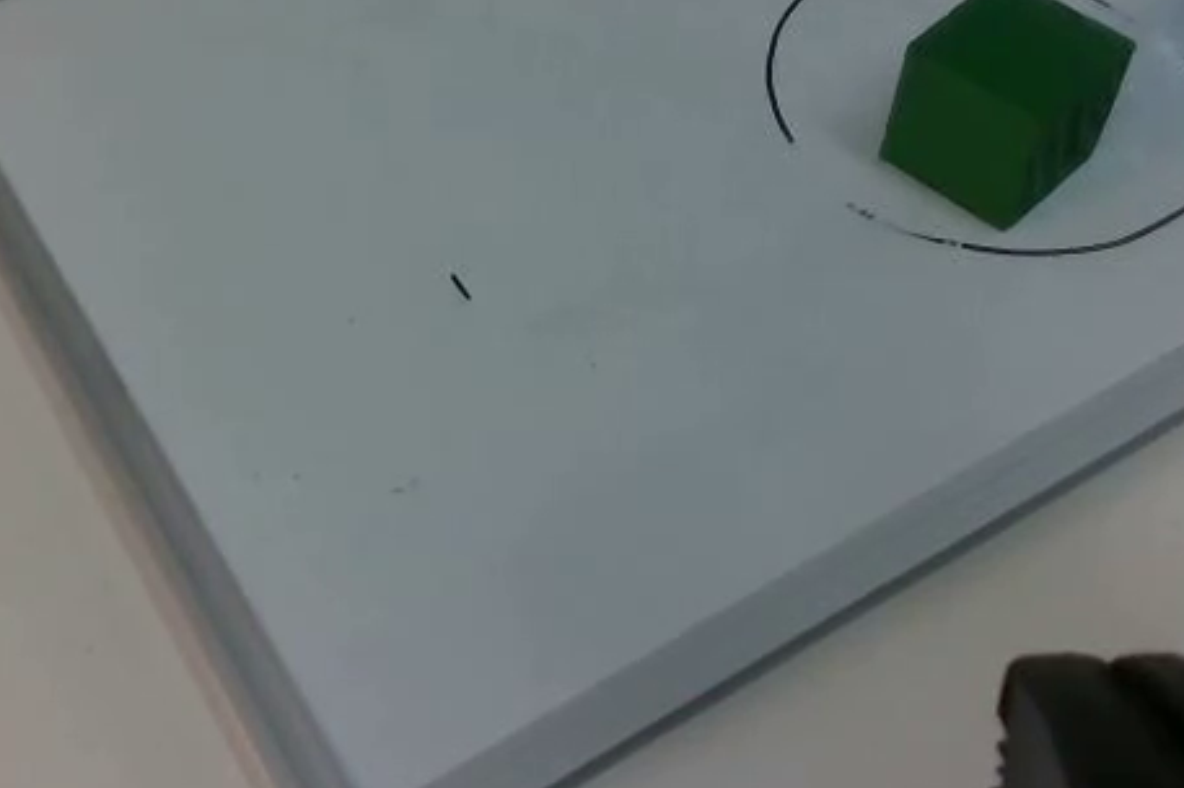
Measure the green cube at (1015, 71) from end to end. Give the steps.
Actual size ~ 6.7 cm
Edges: (950, 197), (1052, 2)
Size in pixels = sqrt((1052 - 950)**2 + (197 - 2)**2) = 220 px
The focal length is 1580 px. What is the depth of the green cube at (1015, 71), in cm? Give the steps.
Distance = focal length * actual size / size in pixels = 1580 * 6.7 / 220 = 48.1 cm
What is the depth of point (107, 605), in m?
0.439
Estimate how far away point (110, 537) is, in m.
0.453
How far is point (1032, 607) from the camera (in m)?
0.427
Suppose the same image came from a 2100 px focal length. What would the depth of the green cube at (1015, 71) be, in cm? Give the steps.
Distance = focal length * actual size / size in pixels = 2100 * 6.7 / 220 = 64.0 cm
